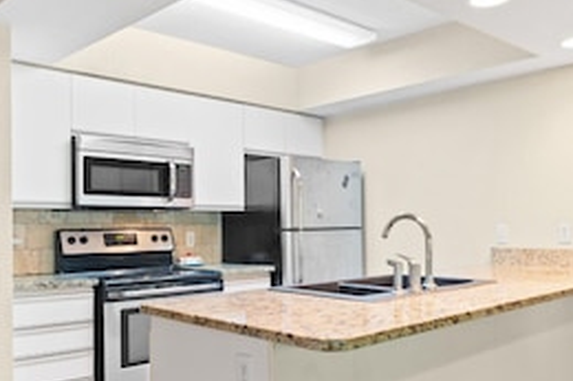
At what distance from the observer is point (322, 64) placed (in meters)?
4.57

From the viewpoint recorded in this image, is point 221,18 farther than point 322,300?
Yes

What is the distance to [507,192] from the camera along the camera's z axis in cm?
376

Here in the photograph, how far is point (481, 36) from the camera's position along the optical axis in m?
3.58

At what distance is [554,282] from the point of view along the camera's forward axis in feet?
8.52

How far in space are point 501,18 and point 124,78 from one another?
2209mm

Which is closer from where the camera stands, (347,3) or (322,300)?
(322,300)

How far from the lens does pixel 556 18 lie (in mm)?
2753

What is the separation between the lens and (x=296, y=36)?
397 cm

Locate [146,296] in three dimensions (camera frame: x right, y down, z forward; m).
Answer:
(-0.76, 0.59, 3.46)

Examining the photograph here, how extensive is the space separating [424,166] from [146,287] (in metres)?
2.02

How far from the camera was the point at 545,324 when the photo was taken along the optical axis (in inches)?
108

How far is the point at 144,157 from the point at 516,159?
2260 millimetres

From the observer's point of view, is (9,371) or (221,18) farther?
(221,18)

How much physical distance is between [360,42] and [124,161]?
1687 millimetres

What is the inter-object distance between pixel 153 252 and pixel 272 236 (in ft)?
2.58

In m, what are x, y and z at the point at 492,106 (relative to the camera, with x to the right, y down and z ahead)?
(1.30, -0.52, 3.88)

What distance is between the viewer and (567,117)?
138 inches

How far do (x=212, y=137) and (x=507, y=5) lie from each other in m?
2.22

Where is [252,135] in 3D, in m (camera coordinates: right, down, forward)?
(-0.23, -0.38, 4.51)

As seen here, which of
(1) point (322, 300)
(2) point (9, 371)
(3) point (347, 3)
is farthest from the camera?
(3) point (347, 3)

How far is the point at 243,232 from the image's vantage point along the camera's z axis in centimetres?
448

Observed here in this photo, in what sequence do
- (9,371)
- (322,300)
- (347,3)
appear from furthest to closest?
1. (347,3)
2. (9,371)
3. (322,300)
